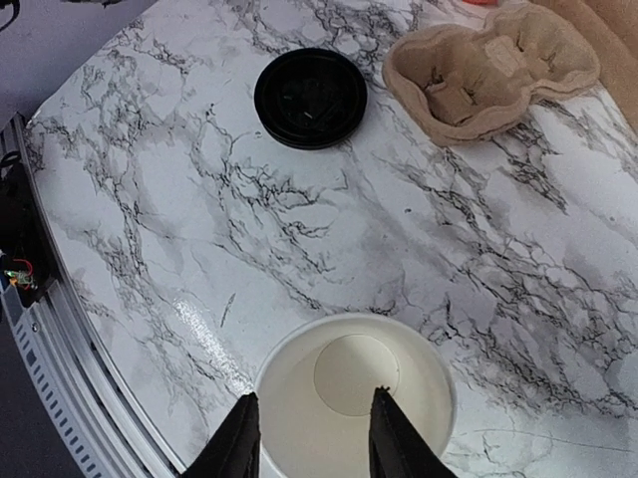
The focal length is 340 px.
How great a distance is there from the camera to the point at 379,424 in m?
0.083

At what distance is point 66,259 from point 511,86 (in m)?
0.442

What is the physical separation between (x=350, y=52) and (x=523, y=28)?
177 millimetres

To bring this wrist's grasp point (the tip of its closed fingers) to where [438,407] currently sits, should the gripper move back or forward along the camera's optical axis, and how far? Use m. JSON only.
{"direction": "forward", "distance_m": 0.045}

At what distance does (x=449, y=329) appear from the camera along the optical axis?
232 millimetres

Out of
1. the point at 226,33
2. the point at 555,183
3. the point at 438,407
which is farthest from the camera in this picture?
the point at 226,33

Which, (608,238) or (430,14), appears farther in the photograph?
(430,14)

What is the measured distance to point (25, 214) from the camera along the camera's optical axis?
0.988ft

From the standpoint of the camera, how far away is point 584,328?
212mm

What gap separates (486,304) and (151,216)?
291 millimetres

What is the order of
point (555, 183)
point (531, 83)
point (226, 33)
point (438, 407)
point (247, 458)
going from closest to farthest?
point (247, 458) → point (438, 407) → point (531, 83) → point (555, 183) → point (226, 33)

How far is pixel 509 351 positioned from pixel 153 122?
1.265ft

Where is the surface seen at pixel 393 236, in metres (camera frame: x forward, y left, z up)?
(0.254, -0.062, 0.000)

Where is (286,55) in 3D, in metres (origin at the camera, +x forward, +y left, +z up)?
(0.262, 0.020, 0.152)

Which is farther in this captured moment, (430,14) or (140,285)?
(430,14)

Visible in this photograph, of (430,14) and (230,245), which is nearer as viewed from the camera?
(230,245)

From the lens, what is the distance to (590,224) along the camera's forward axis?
23.1 cm

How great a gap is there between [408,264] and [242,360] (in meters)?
0.145

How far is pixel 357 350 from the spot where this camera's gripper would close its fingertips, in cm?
15.0

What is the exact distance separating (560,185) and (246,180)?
274 millimetres

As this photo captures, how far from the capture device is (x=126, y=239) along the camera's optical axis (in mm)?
288

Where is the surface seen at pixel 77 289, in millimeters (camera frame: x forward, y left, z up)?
(285, 231, -53)

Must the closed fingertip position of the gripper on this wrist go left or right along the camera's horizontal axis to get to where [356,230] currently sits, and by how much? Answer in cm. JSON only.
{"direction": "right", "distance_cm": 3.4}

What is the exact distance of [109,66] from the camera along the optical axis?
35.8 centimetres

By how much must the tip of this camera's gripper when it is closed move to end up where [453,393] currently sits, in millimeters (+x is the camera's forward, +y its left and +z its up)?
(34, -59, -15)

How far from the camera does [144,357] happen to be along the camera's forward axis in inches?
10.19

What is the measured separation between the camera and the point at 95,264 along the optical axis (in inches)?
11.32
